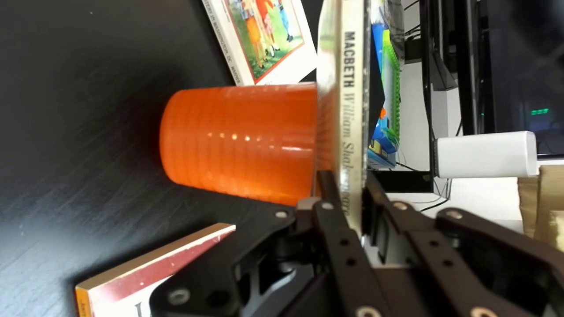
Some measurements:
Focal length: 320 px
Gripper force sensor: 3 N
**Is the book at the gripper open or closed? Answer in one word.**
Closed

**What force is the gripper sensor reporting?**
The gripper force sensor is reporting 3 N.

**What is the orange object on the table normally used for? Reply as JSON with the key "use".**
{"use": "holding drinks"}

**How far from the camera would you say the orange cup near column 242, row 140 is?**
17.6 cm

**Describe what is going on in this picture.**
A black gripper is at the edge of the view, with a thin book between its fingers and the camera looking at a dark tabletop. An orange ridged cup and other books are on the table. Off to the right there are dark electronics, cables and a white cylindrical object.

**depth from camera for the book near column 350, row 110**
12.7 cm

